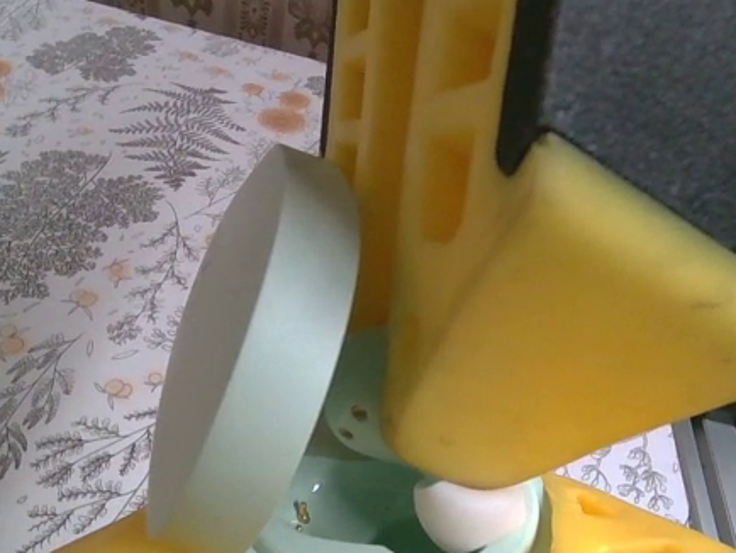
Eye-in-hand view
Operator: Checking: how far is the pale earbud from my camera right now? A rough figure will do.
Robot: 65 millimetres
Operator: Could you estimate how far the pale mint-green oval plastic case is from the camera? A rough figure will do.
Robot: 54 millimetres
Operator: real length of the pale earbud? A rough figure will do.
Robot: 11 millimetres
